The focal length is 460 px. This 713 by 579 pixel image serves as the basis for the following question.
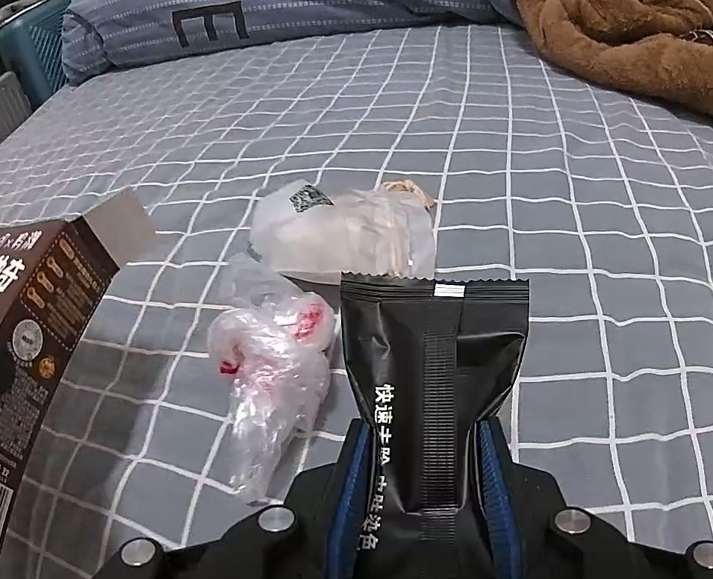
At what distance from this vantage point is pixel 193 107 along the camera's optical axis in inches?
22.57

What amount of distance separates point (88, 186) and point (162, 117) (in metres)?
0.165

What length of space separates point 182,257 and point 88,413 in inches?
5.28

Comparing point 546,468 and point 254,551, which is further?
point 546,468

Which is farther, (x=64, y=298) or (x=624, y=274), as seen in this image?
(x=624, y=274)

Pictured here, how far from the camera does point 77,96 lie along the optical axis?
0.804 m

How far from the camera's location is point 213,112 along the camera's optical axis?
1.762 feet

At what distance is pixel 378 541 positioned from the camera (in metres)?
0.091

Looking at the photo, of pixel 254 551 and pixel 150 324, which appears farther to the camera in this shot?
pixel 150 324

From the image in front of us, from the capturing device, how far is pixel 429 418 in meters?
0.113

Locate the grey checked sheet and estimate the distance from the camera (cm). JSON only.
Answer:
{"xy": [679, 321], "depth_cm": 22.1}

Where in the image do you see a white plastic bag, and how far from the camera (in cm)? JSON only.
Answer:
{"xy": [343, 231], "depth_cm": 25.2}

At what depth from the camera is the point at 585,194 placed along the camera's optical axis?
0.310 metres

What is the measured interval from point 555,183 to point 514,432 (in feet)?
0.688

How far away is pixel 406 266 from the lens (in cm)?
25.6

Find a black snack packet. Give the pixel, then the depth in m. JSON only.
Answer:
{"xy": [433, 358], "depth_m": 0.123}

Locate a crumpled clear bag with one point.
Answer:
(269, 358)

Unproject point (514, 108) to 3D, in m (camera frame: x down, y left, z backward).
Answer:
(-0.192, -0.158, -0.433)

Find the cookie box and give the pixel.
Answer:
(13, 342)

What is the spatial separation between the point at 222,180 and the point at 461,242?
0.757 ft

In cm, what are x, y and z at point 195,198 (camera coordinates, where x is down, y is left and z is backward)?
(-8.1, 14.3, -38.5)

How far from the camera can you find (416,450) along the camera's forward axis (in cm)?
10.8
